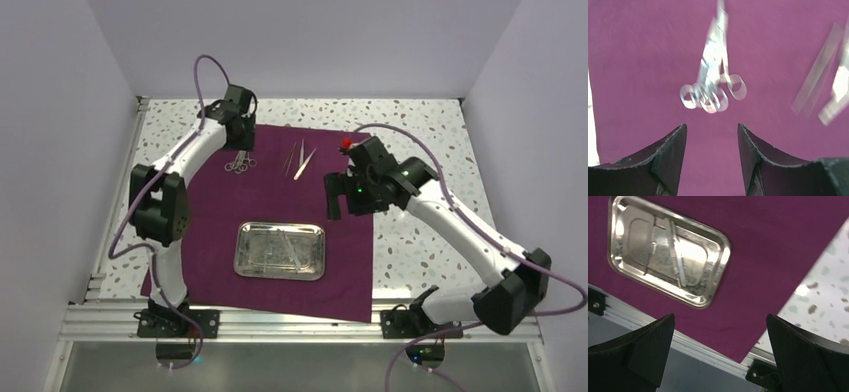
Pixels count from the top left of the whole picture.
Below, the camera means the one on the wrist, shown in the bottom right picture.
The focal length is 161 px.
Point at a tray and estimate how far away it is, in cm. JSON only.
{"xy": [665, 253], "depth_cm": 31.9}
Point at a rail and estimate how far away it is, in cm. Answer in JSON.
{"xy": [702, 355], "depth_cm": 41.3}
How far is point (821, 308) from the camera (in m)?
0.30
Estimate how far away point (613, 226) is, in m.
0.32
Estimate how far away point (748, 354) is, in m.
0.38
